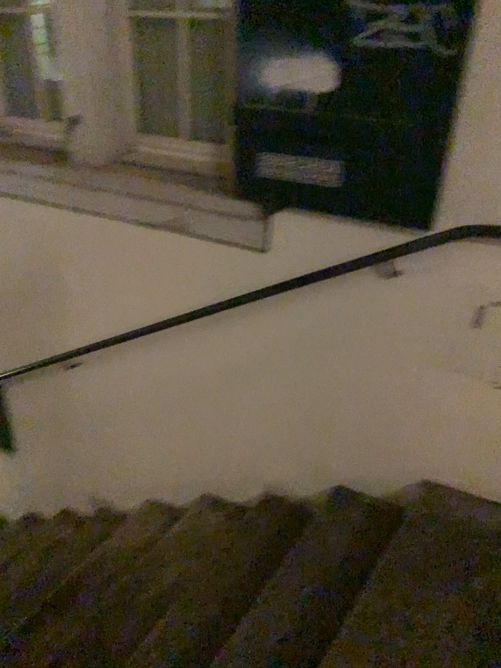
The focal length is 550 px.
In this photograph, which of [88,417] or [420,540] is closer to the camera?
[420,540]

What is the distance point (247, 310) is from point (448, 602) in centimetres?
107

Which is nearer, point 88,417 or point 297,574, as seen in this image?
point 297,574

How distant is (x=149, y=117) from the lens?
6.93 ft

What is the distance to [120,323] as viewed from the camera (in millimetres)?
2250

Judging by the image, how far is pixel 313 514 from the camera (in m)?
2.03

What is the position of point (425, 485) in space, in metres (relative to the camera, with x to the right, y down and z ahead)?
(0.59, 0.53, 1.86)

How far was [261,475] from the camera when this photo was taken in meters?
2.23

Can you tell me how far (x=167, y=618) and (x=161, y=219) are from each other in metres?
1.35

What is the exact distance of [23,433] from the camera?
9.46 ft

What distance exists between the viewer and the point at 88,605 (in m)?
2.14

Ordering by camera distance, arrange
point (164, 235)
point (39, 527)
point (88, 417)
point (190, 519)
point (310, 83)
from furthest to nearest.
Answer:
point (39, 527) > point (88, 417) > point (190, 519) > point (164, 235) > point (310, 83)

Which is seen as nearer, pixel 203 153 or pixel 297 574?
pixel 297 574

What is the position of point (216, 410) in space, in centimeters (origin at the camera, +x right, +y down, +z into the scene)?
(-13, 33, 220)

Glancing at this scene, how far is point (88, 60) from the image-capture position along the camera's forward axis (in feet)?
6.41

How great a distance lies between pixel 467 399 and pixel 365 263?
52 cm

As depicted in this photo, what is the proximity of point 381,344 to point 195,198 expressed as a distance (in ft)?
2.56

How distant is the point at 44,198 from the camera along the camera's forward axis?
211 cm

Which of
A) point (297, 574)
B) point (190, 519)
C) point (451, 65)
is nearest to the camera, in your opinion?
point (451, 65)

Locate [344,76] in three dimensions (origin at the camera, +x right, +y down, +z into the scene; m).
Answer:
(0.25, -0.65, 1.43)

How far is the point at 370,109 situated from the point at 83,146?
1101 mm

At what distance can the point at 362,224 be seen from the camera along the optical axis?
1.61 m

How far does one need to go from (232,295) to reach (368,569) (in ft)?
3.27
